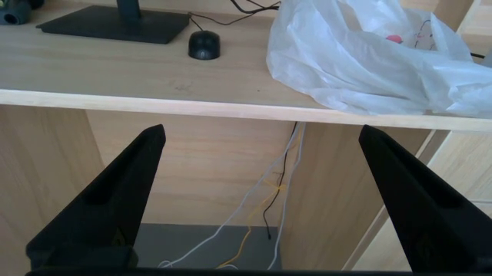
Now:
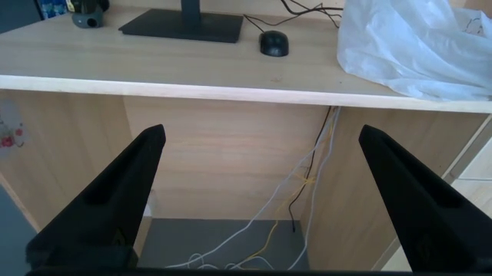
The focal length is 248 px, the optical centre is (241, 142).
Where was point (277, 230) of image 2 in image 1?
[250, 237]
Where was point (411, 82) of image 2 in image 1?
[331, 92]
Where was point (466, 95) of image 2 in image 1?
[393, 108]
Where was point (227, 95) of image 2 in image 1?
[121, 104]
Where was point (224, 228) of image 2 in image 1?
[195, 233]
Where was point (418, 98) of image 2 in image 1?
[342, 111]
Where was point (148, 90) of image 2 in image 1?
[33, 97]
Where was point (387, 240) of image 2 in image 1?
[343, 257]
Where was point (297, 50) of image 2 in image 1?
[233, 52]
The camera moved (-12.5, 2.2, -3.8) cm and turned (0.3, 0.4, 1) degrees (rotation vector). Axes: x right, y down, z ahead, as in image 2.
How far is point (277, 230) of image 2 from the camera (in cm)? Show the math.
Match in image 1: (250, 237)
Lens distortion: small
Without the rotation = (250, 237) rotated by (-0.3, -0.4, -1) degrees = (250, 238)
Parallax in x = 250 - 277 = -27 px
Pixels from centre = 250 - 241 = 9 px
Depth = (focal length · move right - pixels from centre · move ahead) / parallax = (248 · (-12.5) - 9 · (-3.8)) / (-27) = (-3100 - (-34.2)) / (-27) = -3065.8 / (-27) = 113.5 cm
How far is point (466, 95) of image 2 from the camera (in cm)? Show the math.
Match in image 1: (393, 108)
Lens distortion: too large to triangulate
Depth by eye ≈ 31.5 cm
